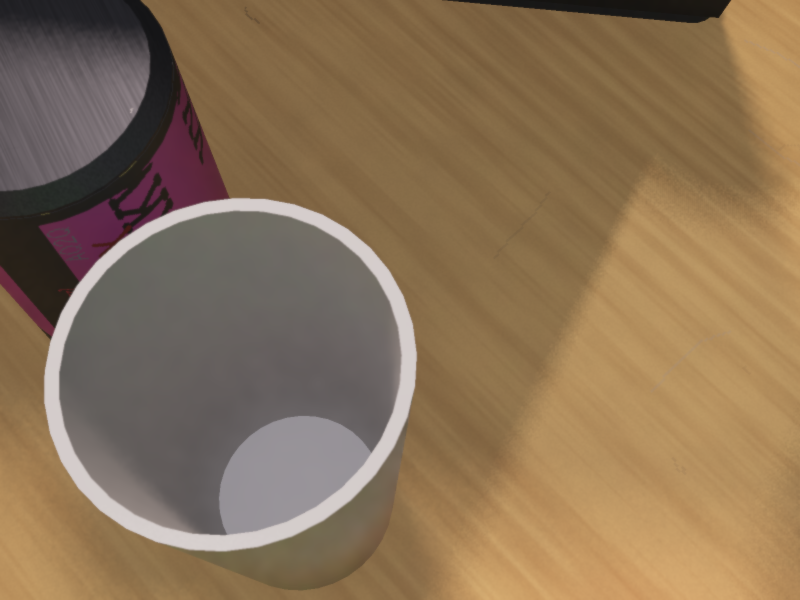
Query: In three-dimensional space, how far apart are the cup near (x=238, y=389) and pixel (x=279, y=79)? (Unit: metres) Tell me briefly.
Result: Close to 0.127 m.
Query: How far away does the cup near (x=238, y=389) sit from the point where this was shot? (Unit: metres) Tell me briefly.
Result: The camera is 0.320 m from the cup near (x=238, y=389).
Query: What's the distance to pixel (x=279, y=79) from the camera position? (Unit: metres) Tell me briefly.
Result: Pixel (x=279, y=79) sits about 0.399 m away.
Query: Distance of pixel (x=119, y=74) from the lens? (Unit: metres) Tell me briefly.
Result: 0.255 m or so.
